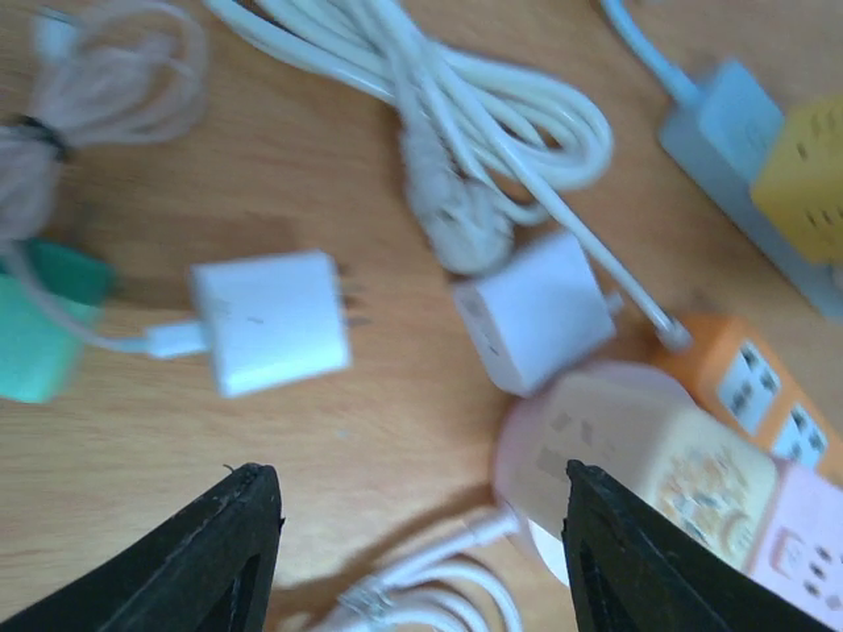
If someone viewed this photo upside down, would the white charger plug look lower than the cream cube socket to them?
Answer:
Yes
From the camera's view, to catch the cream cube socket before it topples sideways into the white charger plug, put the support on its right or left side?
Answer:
Left
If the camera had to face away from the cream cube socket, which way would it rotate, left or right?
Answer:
Left
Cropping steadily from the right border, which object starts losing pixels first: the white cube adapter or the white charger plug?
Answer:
The white cube adapter
